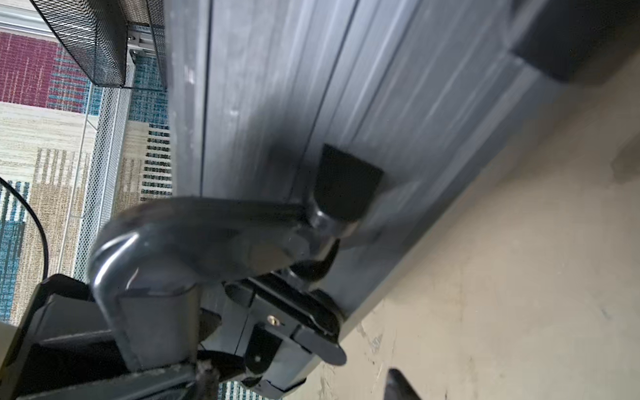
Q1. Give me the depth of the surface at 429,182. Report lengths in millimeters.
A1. 89 mm

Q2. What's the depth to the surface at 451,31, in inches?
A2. 2.5 in

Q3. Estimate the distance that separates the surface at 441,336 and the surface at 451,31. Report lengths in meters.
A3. 0.219 m

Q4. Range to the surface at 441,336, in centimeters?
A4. 23.8 cm

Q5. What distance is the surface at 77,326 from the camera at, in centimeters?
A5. 15.1 cm

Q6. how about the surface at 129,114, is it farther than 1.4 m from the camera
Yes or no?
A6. No

